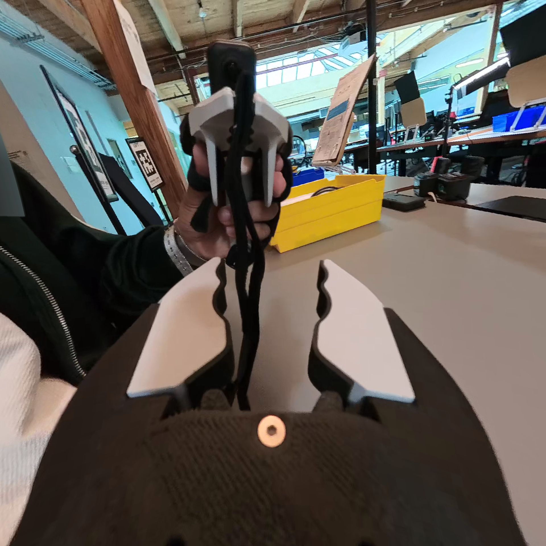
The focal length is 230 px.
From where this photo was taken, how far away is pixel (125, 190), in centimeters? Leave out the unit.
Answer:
101.5
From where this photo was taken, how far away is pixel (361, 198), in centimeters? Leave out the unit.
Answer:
51.2
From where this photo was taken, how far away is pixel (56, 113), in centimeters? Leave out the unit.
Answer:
330.9
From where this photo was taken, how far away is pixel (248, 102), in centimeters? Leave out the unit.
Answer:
10.8
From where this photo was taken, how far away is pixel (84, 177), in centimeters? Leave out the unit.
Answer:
368.4
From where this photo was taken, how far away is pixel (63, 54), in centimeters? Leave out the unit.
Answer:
341.9
